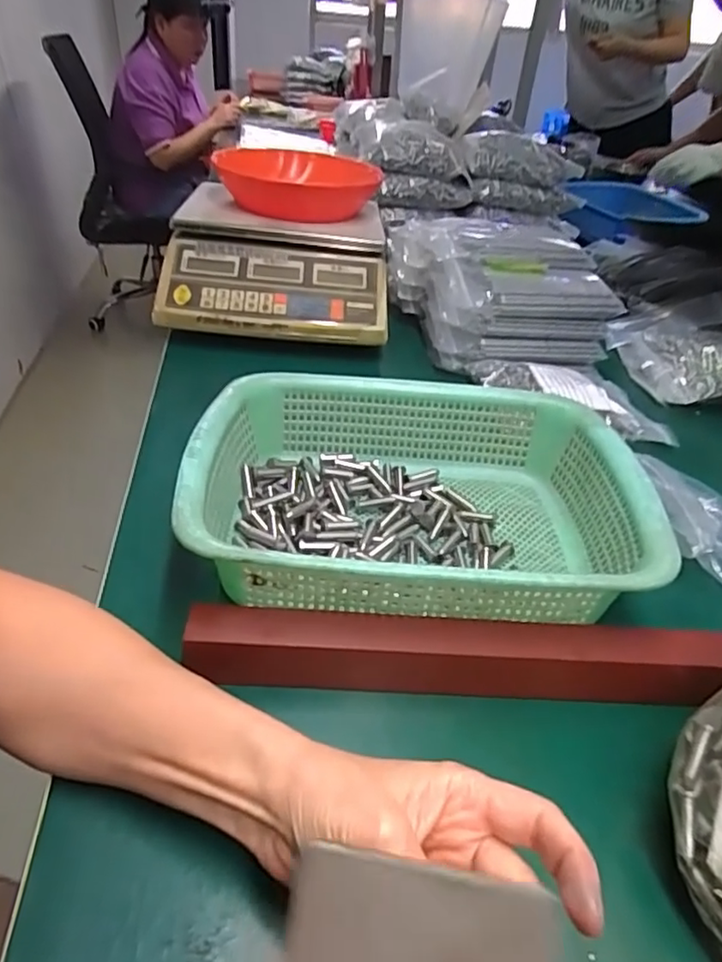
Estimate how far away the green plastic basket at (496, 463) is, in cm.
42.4
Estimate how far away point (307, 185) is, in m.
0.744
